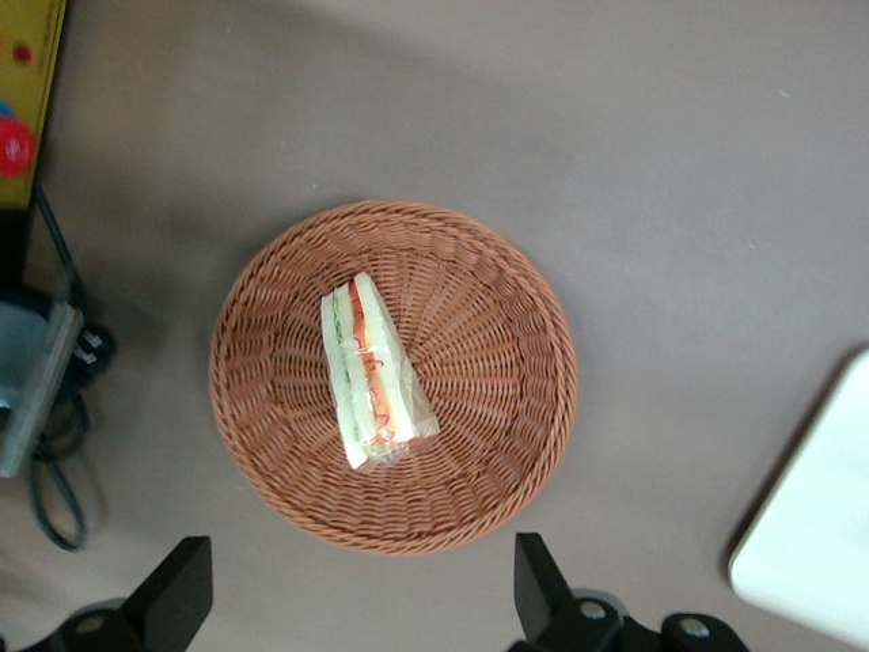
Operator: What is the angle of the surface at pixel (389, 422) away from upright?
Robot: 53°.
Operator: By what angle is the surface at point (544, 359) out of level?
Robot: 64°.
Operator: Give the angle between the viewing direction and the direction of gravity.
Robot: 11°.
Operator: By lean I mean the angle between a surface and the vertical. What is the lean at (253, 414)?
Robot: 29°.
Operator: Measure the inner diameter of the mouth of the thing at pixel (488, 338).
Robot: 27.3 centimetres.
